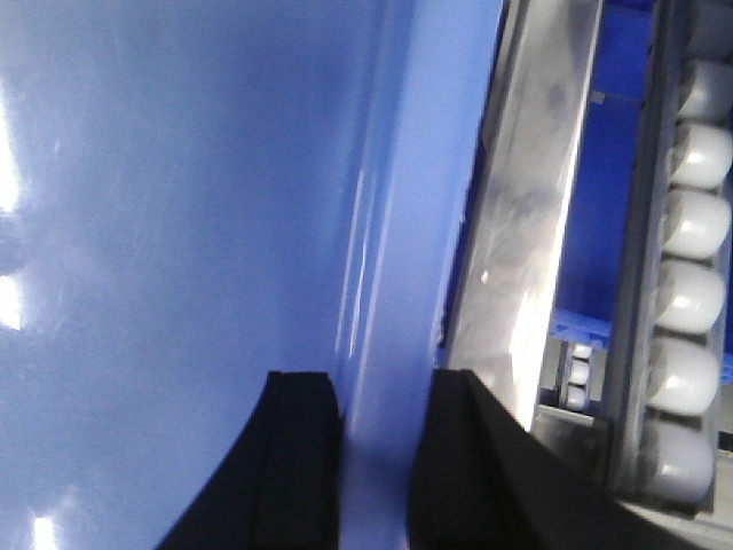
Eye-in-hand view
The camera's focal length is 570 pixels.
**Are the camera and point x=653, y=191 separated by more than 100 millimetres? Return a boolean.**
True

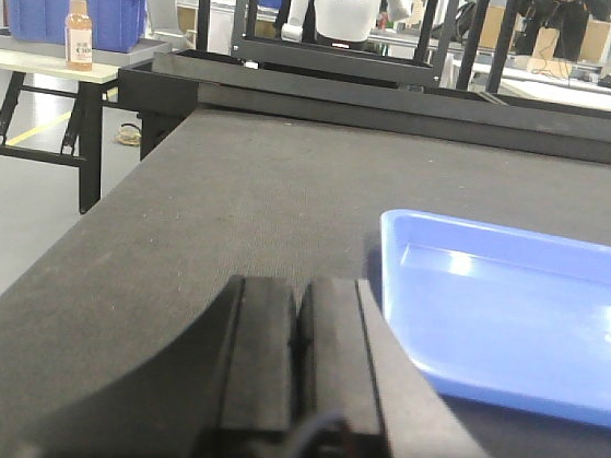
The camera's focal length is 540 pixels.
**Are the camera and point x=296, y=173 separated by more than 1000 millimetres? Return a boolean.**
False

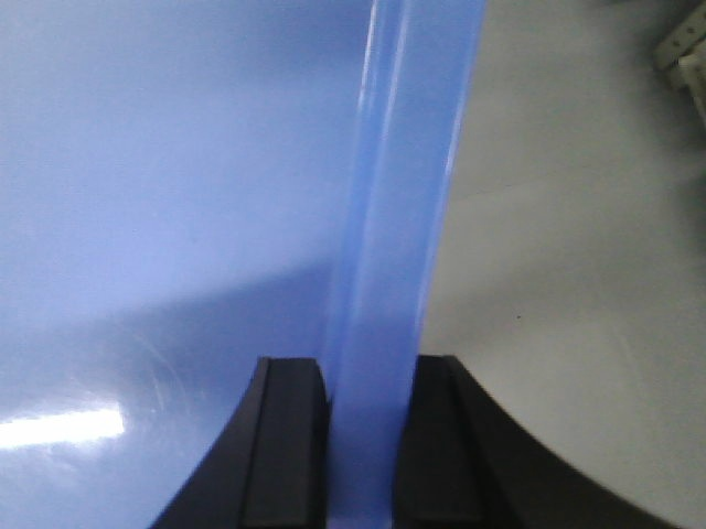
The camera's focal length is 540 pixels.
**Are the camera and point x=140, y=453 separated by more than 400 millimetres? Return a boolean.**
False

